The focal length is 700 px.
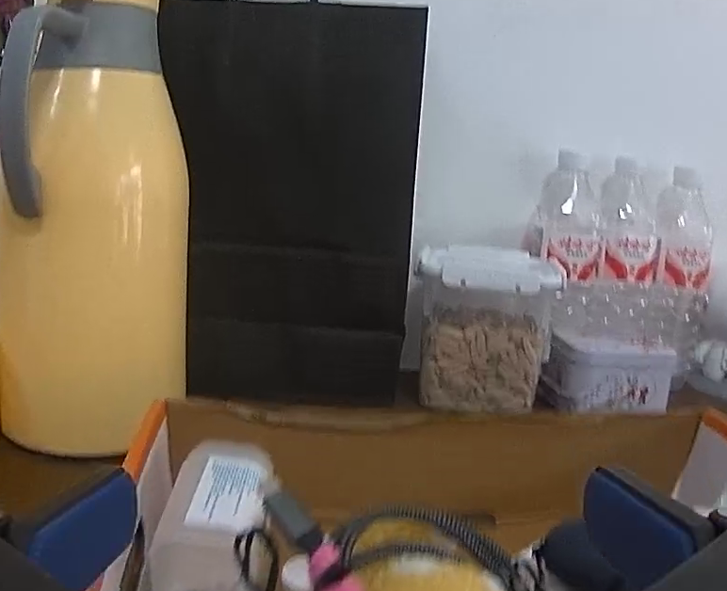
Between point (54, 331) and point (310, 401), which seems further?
point (310, 401)

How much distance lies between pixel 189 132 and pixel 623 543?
50.7 centimetres

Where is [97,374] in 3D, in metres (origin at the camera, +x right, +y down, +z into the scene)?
(-0.170, 0.050, 0.426)

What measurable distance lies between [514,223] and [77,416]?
17.64 inches

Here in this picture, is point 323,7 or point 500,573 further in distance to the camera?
point 323,7

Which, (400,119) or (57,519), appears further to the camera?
(400,119)

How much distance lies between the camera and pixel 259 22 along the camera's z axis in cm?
53.7

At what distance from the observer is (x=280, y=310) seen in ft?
1.871

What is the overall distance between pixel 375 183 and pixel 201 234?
0.147m

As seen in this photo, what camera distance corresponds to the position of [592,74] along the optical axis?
658 millimetres

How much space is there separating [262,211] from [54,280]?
197 millimetres

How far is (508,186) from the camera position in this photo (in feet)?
2.218

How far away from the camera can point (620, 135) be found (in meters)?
0.671

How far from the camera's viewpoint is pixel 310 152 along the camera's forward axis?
55.1 centimetres

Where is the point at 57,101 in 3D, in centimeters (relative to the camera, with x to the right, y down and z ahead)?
(-19.0, -12.1, 39.9)

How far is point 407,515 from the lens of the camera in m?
0.270

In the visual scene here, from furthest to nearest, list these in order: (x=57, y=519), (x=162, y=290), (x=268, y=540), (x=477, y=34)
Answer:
(x=477, y=34) > (x=162, y=290) > (x=268, y=540) > (x=57, y=519)

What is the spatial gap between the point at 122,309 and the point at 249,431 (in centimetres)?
12.8

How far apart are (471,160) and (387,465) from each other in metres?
0.375

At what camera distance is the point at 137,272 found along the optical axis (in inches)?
17.06

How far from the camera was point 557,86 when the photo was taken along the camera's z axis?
0.658 m

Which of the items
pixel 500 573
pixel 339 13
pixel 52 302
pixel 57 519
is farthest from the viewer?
pixel 339 13

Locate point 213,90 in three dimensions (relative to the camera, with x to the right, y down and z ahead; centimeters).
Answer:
(-12.2, -16.6, 54.6)
